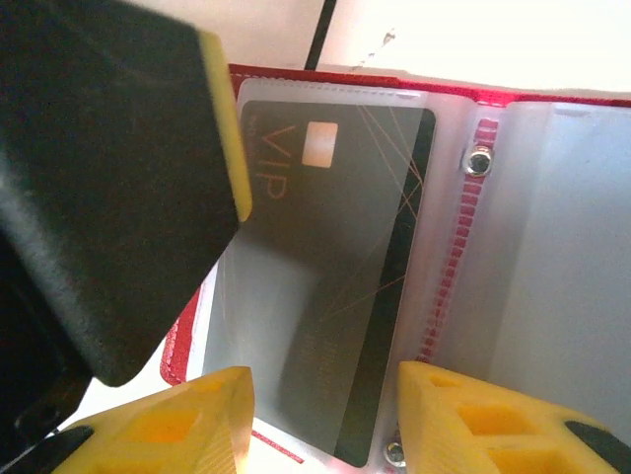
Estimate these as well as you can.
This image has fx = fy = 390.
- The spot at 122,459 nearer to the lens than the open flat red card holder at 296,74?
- Yes
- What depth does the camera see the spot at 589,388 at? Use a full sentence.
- From the lens, the spot at 589,388 is about 0.080 m away.
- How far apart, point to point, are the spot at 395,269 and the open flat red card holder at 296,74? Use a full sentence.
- The Euclidean distance from the spot at 395,269 to the open flat red card holder at 296,74 measures 0.060 m.
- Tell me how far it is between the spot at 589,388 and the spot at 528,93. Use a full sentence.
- Measured point to point, the spot at 589,388 and the spot at 528,93 are 0.064 m apart.
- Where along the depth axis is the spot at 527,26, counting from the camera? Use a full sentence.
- Looking through the camera, the spot at 527,26 is about 0.085 m away.
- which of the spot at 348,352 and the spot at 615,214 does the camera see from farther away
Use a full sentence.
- For the spot at 348,352 versus the spot at 615,214, the deeper object is the spot at 348,352.
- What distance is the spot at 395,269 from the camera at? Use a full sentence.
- The distance from the camera to the spot at 395,269 is 0.095 m.
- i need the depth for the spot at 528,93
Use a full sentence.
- The camera is separated from the spot at 528,93 by 0.085 m.
